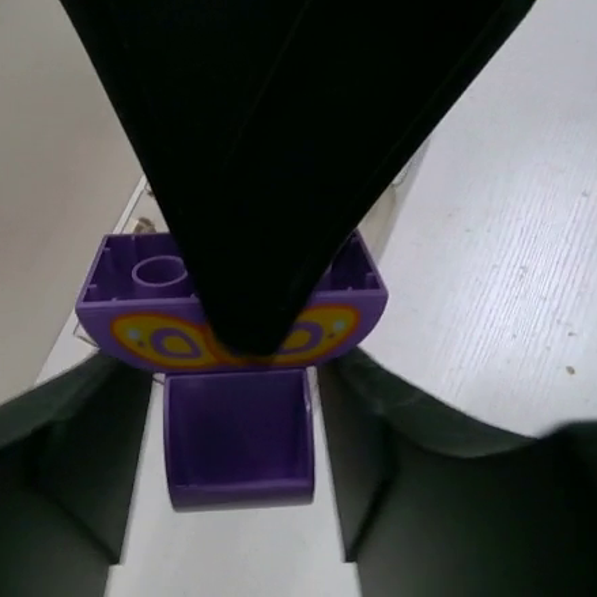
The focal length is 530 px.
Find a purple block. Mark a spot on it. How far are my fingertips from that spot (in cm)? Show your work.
Where the fingertips would meet: at (231, 336), depth ≈ 14.9 cm
Purple block: at (238, 427), depth ≈ 12.4 cm
Forward = object depth - fingertip depth = 12.4 - 14.9 = -2.5 cm
Right of the fingertips ≈ 0.3 cm
Down from the fingertips ≈ 1.8 cm
Distance = sqrt(forward^2 + right^2 + down^2) = sqrt((-2.5)^2 + 0.3^2 + 1.8^2) = 3.1 cm
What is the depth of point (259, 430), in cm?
12.3
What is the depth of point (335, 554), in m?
0.382
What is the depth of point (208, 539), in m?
0.436
